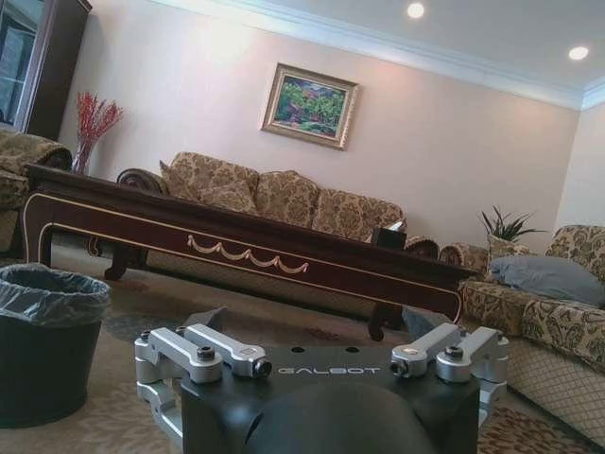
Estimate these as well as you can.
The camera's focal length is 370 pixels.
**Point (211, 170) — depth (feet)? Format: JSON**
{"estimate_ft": 10.2}

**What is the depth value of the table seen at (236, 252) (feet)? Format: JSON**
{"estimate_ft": 4.5}

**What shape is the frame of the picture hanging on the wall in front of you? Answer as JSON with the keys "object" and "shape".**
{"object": "picture frame", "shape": "rectangular"}

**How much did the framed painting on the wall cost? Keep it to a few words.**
Can't tell from the photo.

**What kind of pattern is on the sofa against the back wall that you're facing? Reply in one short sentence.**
The sofa has an ornate floral, damask-like pattern.

